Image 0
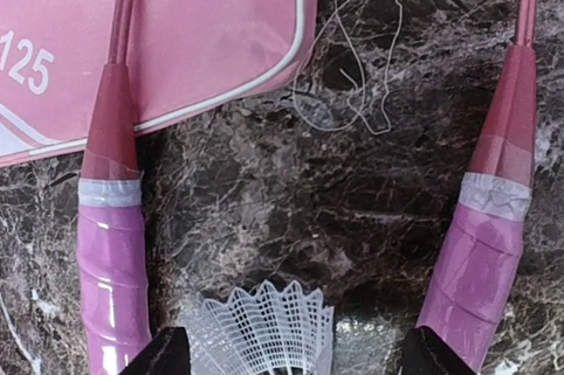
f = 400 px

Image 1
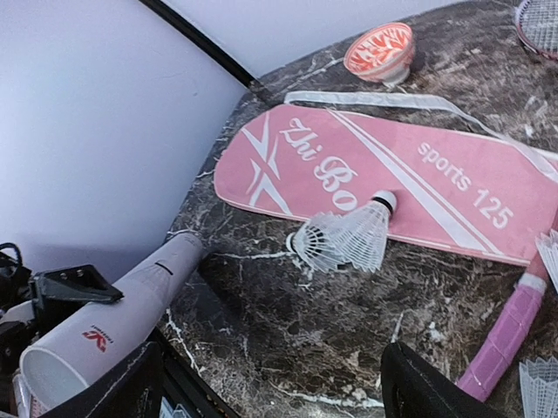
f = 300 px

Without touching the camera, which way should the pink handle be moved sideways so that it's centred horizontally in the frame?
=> left
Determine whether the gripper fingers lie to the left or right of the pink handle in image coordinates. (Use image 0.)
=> right
